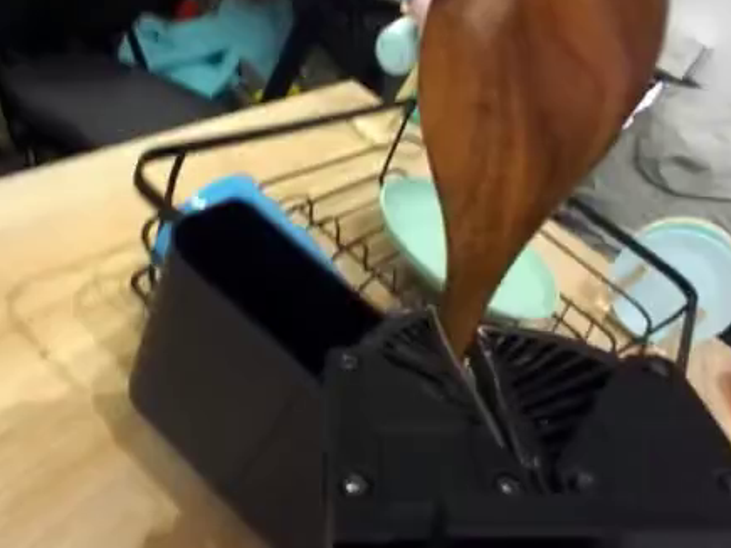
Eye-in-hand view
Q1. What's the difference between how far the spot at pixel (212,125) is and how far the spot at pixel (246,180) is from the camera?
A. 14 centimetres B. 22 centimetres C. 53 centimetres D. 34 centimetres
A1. B. 22 centimetres

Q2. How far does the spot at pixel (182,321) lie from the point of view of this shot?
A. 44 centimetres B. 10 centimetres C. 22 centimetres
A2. C. 22 centimetres

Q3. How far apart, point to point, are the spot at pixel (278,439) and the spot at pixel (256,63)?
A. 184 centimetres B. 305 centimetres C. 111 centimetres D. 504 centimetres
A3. A. 184 centimetres

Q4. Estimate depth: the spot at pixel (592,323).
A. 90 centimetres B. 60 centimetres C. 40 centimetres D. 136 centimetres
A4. B. 60 centimetres

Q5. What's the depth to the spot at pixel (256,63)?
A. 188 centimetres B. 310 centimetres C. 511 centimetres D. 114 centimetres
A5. A. 188 centimetres

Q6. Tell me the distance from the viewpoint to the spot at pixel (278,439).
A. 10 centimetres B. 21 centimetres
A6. B. 21 centimetres

